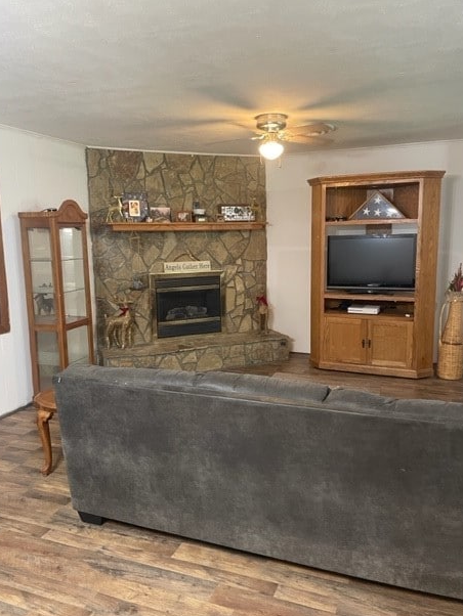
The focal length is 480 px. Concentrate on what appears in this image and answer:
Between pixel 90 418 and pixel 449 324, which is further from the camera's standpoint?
pixel 449 324

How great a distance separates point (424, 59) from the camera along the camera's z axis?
103 inches

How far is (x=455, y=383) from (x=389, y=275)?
126 centimetres

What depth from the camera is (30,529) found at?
2.57m

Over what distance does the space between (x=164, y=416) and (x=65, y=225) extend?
2691 mm

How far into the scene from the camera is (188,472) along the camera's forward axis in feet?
7.43

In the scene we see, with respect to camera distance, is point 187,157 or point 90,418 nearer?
point 90,418

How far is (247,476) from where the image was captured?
2.16 m

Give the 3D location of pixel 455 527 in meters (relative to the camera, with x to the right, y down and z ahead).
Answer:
(0.88, 0.86, 1.89)

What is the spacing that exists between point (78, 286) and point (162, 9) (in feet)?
10.1

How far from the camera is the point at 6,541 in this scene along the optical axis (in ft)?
8.08

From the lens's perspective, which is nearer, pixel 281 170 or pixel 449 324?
pixel 449 324

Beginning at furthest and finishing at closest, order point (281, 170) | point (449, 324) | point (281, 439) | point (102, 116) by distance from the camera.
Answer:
1. point (281, 170)
2. point (449, 324)
3. point (102, 116)
4. point (281, 439)

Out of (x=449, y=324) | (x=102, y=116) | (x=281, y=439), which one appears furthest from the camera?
(x=449, y=324)

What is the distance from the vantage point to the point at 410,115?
3.89 meters

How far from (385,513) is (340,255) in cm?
362

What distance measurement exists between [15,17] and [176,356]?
11.9ft

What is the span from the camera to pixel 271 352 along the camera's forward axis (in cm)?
569

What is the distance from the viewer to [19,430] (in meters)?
3.88

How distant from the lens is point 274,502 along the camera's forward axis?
215 centimetres

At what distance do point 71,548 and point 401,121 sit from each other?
13.0 ft

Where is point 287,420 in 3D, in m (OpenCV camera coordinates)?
(0.23, 0.47, 2.02)

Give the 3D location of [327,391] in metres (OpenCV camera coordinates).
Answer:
(0.41, 0.36, 2.07)
